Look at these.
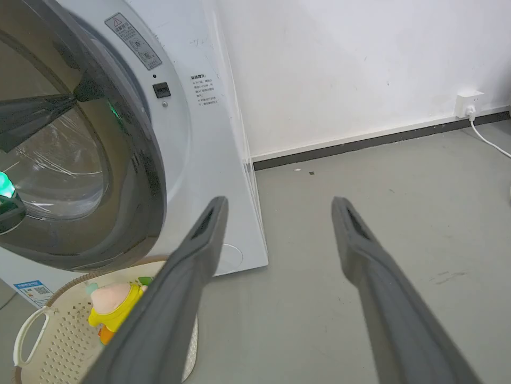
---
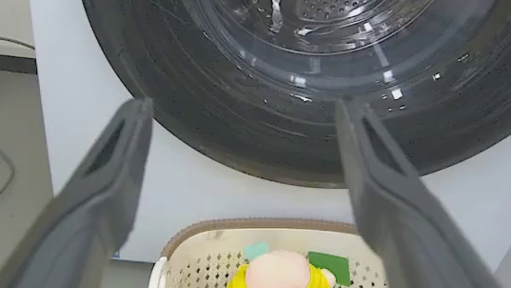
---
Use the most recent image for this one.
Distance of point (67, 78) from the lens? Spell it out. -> Fifty centimetres
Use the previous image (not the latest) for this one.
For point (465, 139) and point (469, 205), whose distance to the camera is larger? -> Point (465, 139)
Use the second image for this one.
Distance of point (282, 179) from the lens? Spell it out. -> Fifty-three centimetres
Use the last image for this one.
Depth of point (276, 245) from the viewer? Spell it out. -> Sixty centimetres
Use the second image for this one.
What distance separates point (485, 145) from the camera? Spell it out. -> Forty-nine centimetres
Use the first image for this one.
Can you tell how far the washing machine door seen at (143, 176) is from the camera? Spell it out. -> Thirty-two centimetres
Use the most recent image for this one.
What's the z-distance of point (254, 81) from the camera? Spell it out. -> Fifty-two centimetres
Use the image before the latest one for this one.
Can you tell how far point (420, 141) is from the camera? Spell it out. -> One hundred four centimetres
